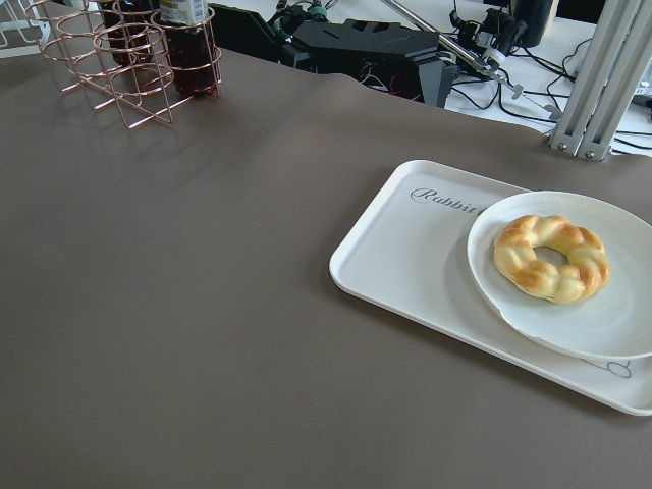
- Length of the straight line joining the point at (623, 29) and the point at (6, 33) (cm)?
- 96.5 centimeters
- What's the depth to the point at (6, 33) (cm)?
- 84.1 centimeters
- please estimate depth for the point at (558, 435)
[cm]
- 35.7 centimeters
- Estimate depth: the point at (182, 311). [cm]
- 44.4 centimeters
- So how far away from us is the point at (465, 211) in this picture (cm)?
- 52.5 centimeters
